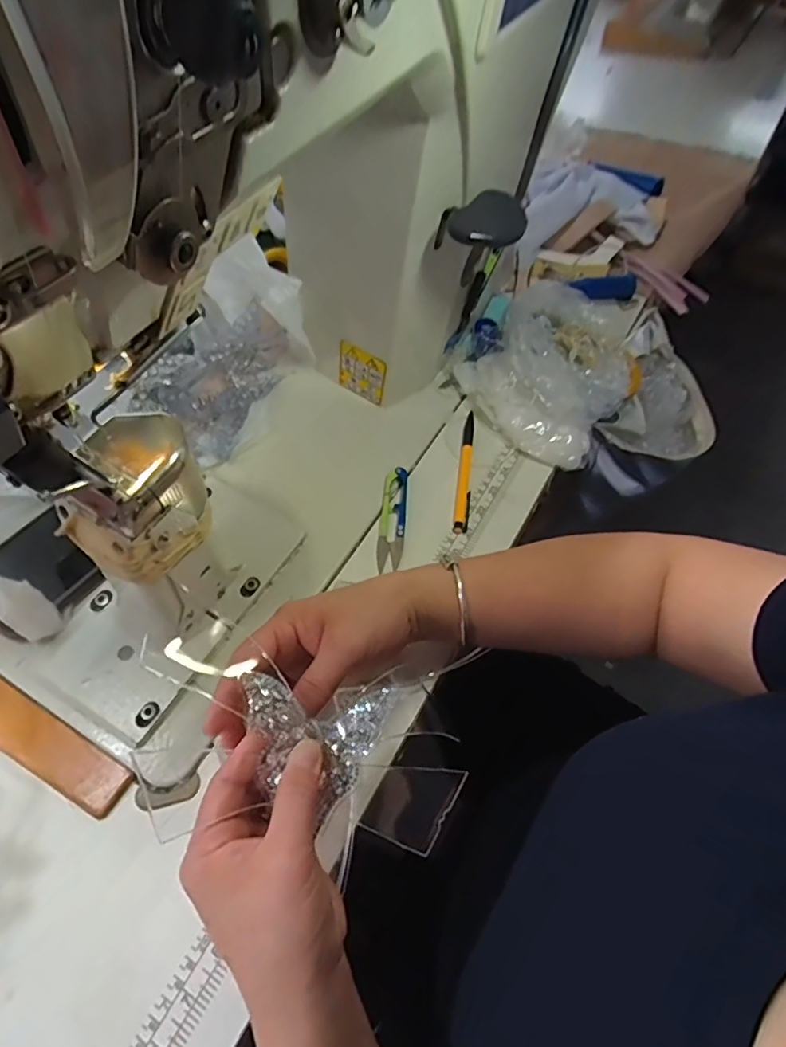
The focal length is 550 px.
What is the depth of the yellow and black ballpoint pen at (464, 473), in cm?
51.7
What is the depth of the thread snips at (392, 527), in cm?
48.5
